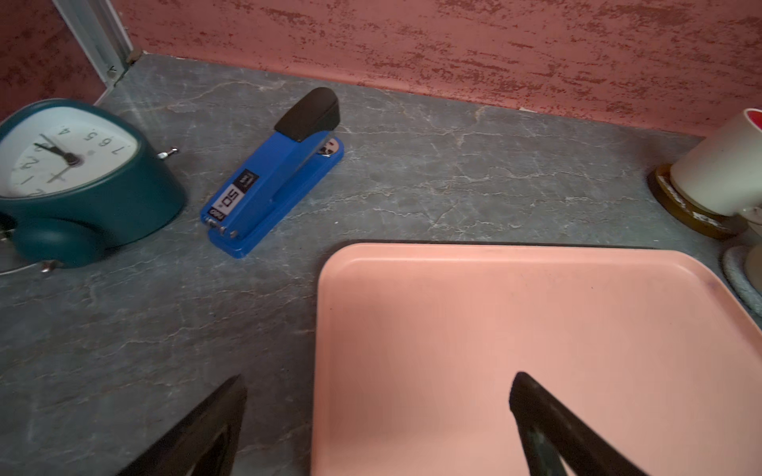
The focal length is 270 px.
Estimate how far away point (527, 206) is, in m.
0.290
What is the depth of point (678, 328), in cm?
23.5
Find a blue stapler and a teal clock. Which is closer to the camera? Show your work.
Blue stapler: pixel (272, 185), depth: about 20.5 cm
Teal clock: pixel (74, 173), depth: about 16.2 cm
Compare the depths: 16.2 < 20.5
Closer: teal clock
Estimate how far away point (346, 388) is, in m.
0.167
